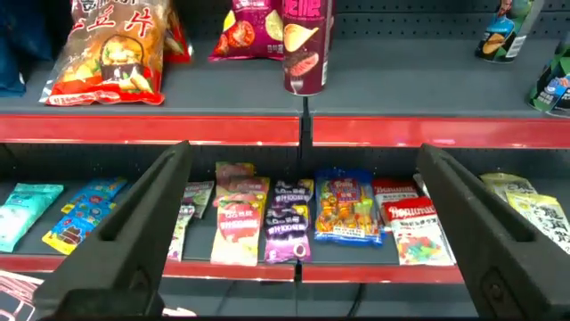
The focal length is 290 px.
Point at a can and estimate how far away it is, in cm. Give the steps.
Position in the image: (508, 30)
Edges: (493, 19), (525, 36)
Size in the image = sqrt((525 - 493)^2 + (36 - 19)^2) = 36 px
True size ≈ 5.9 cm
Depth = focal length * true size / size in the image = 290 * 5.9 / 36 = 47.5 cm
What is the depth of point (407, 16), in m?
0.597
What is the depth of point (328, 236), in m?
0.704
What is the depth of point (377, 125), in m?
0.397
